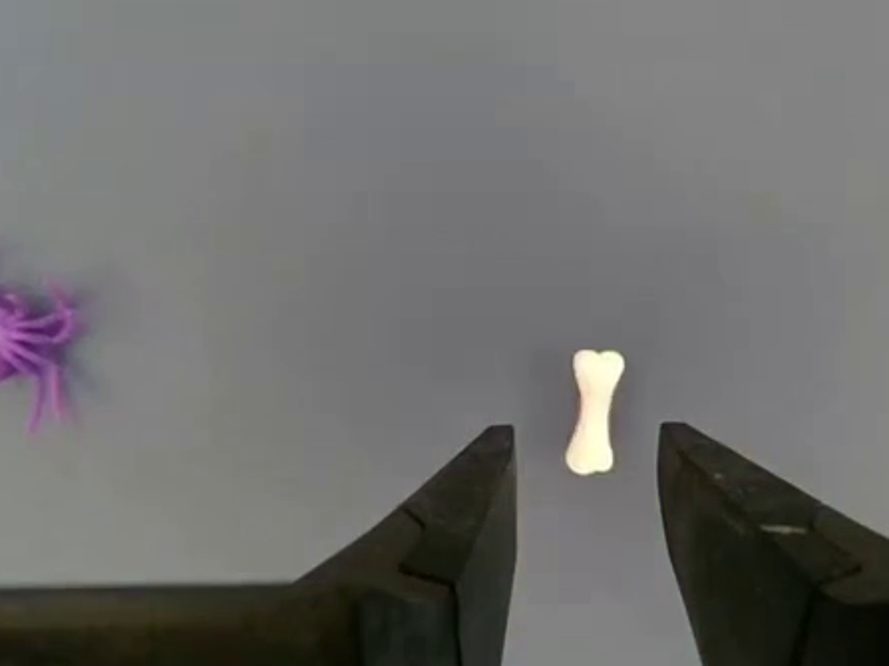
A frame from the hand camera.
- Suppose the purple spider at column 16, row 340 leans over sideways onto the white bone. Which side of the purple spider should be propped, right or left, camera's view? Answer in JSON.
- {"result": "right"}
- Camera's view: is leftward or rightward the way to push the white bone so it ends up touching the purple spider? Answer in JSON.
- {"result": "leftward"}
